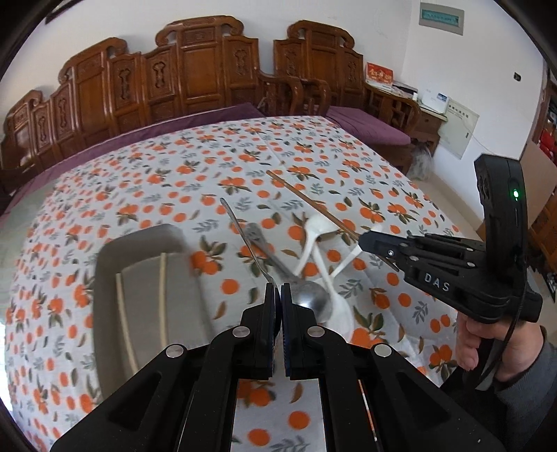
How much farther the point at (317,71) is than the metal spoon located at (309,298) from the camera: 86.6cm.
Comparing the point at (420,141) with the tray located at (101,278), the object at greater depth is the point at (420,141).
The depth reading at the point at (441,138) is 123.7cm.
